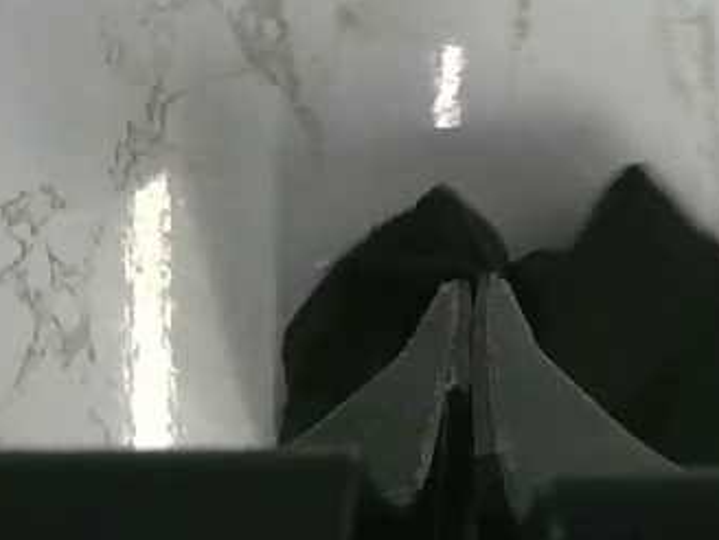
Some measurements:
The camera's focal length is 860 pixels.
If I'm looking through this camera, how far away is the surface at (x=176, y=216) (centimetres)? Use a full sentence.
Along the camera's viewing axis, the surface at (x=176, y=216) is 20.3 centimetres out.
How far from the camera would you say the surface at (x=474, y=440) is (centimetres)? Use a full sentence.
The surface at (x=474, y=440) lies at roughly 8.4 centimetres from the camera.
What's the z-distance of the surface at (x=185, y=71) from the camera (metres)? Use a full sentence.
In this image, the depth of the surface at (x=185, y=71) is roughly 0.191 metres.
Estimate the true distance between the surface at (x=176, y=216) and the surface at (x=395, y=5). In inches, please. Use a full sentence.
The real-world distance between the surface at (x=176, y=216) and the surface at (x=395, y=5) is approximately 2.8 inches.
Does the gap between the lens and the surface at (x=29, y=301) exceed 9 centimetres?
yes
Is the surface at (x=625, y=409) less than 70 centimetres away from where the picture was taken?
yes
